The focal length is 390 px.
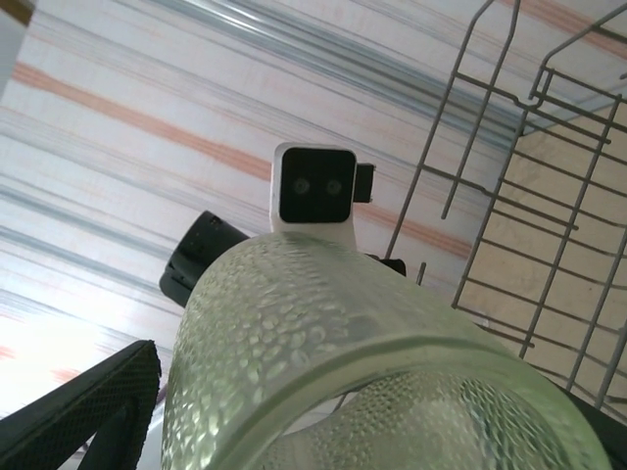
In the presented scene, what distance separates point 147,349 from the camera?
0.089 m

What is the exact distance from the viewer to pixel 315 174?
0.667 ft

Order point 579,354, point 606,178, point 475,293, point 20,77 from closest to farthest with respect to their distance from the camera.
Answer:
point 579,354 < point 606,178 < point 475,293 < point 20,77

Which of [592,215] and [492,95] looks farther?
[492,95]

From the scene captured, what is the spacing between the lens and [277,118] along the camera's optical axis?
753 mm

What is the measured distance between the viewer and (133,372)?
0.275 ft

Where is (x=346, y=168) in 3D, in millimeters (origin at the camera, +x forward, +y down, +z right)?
(206, -34, 19)

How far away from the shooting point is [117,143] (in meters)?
0.744

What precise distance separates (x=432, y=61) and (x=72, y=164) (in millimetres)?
693

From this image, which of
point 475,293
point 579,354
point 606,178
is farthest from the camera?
point 475,293

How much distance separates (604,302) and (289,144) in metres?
0.388

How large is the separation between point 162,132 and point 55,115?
0.672 feet

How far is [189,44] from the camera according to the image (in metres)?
0.738

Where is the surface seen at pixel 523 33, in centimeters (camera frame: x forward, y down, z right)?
(50.3, -26.2, 28.0)

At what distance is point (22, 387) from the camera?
0.759 m

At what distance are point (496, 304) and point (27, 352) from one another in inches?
34.13

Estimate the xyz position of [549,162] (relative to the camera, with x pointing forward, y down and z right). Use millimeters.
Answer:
(584, -108, 363)

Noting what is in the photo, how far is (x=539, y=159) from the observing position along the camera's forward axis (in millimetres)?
614

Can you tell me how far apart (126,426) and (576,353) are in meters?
0.466

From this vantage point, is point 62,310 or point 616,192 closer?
point 616,192

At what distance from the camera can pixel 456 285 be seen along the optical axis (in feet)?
2.546

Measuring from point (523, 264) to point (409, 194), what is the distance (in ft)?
1.007

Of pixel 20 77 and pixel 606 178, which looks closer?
pixel 606 178
